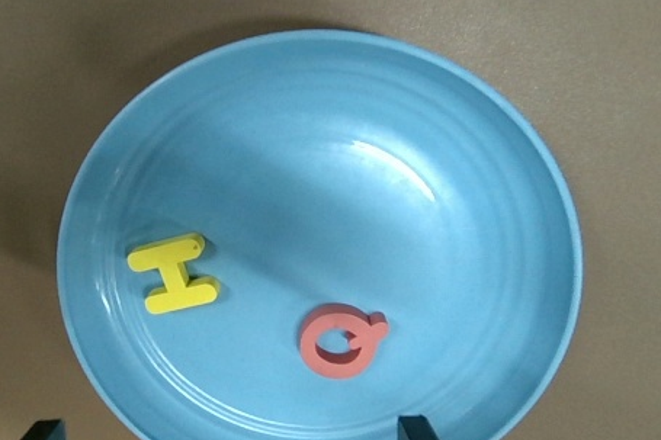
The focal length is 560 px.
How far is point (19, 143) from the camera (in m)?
0.225
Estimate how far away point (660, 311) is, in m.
0.231
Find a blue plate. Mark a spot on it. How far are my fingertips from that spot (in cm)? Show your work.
Where the fingertips would meet: at (233, 424), depth ≈ 16.4 cm
Blue plate: at (455, 160), depth ≈ 21.1 cm
Ahead = object depth − fingertip depth = 21.1 − 16.4 = 4.7 cm
Right of the fingertips ≈ 8.0 cm
Down from the fingertips ≈ -8.2 cm
Total distance = √(ahead² + right² + down²) = √(4.7² + 8.0² + (-8.2)²) = 12.4 cm
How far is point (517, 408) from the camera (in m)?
0.222
